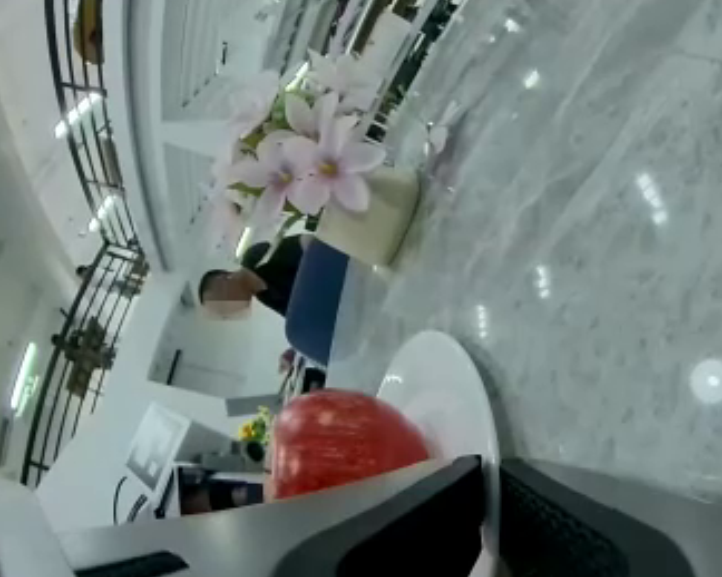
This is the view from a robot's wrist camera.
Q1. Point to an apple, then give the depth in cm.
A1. 344,442, 13.0cm

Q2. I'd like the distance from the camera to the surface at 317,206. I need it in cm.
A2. The camera's distance to the surface at 317,206 comes out to 26.3cm.

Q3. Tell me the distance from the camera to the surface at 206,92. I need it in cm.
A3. The surface at 206,92 appears at a camera distance of 326.9cm.

